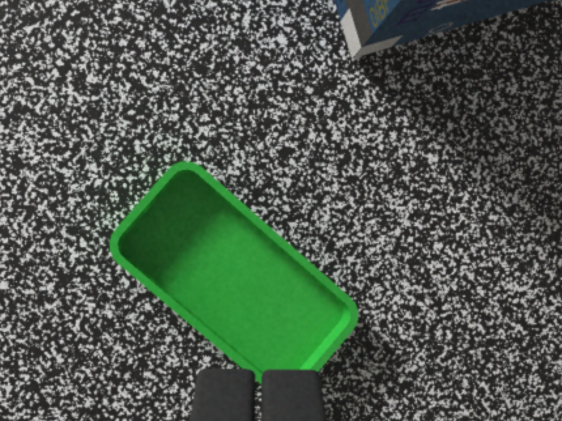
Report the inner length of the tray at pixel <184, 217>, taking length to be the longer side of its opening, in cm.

roughly 6 centimeters

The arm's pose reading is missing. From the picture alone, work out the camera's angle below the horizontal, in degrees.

roughly 80°

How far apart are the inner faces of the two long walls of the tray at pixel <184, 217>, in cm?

roughly 3 centimeters

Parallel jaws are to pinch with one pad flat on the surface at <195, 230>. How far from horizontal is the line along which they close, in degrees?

roughly 90°

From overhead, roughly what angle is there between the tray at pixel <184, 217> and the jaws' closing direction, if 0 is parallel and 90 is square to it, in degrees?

roughly 40°

